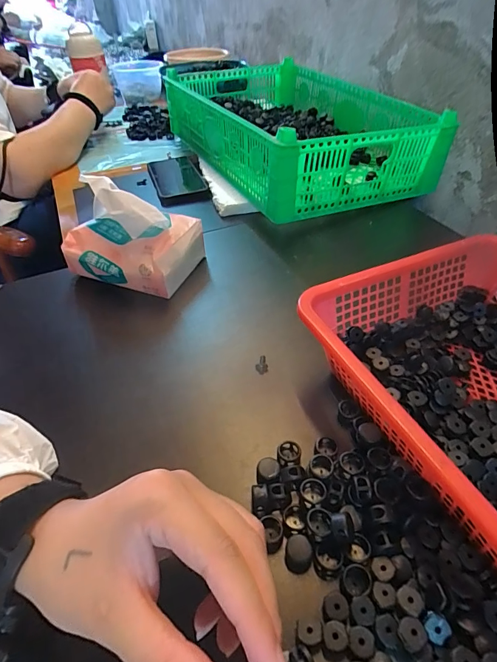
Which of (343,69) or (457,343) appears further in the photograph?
(343,69)

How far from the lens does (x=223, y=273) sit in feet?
1.480

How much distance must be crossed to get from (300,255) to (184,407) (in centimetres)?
25.1

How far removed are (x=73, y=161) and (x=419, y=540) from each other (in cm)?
79.8

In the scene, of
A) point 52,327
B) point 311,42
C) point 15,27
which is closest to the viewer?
point 52,327

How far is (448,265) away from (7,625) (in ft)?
1.322

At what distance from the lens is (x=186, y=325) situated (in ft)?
1.282

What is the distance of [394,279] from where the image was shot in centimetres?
32.7

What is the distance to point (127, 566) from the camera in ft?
0.520

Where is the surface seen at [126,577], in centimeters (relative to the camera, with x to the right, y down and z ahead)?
(-5.1, 10.3, 15.6)

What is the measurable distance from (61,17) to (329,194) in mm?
1992

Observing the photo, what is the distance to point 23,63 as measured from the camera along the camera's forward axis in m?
1.321

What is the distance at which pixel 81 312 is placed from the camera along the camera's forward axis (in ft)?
1.358

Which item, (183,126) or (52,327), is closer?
(52,327)

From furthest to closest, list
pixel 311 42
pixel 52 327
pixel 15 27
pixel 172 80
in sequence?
pixel 15 27 > pixel 311 42 > pixel 172 80 > pixel 52 327

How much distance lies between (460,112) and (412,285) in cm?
39.1

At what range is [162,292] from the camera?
1.348 feet

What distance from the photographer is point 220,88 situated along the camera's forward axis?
80.3 cm

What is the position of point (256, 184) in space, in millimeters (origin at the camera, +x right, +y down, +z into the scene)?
(12, -210, 540)

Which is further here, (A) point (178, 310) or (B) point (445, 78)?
(B) point (445, 78)

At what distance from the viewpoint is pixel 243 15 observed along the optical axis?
1.033 meters

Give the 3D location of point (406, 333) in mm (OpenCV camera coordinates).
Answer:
(147, 2, 349)

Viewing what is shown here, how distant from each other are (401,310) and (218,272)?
214 millimetres
